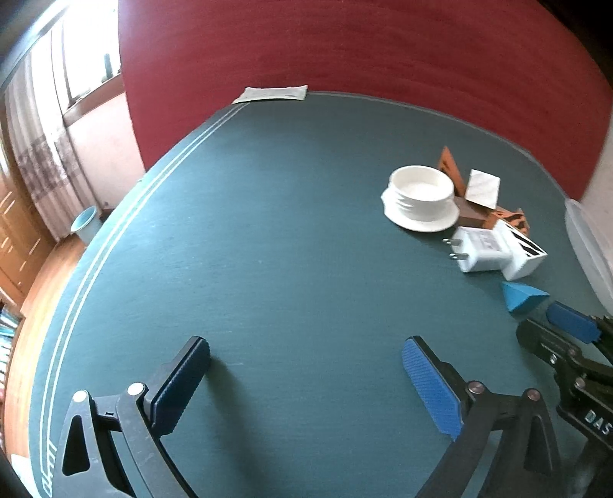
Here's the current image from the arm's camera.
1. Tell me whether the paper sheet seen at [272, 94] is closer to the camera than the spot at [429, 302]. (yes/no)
No
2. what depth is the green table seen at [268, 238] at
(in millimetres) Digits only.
159
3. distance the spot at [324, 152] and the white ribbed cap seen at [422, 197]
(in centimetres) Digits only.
13.1
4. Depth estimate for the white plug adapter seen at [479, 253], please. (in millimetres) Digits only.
129
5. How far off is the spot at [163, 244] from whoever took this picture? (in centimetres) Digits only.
15.6
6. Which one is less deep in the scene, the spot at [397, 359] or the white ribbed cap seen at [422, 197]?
spot at [397, 359]
